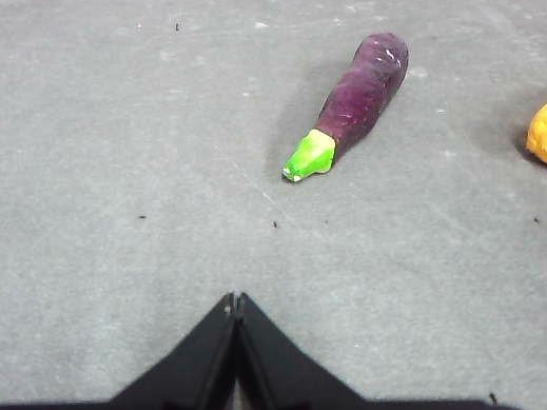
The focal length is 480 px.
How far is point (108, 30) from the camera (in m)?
0.435
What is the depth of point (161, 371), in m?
0.088
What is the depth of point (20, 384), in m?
0.192
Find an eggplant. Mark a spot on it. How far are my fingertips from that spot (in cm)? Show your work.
Where the fingertips would meet: at (235, 309), depth: about 13.3 cm
Eggplant: at (350, 102), depth: about 30.0 cm
Ahead = object depth - fingertip depth = 30.0 - 13.3 = 16.7 cm
Right of the fingertips: about 7.2 cm
Down from the fingertips: about -9.6 cm
Total distance = sqrt(ahead^2 + right^2 + down^2) = sqrt(16.7^2 + 7.2^2 + (-9.6)^2) = 20.6 cm
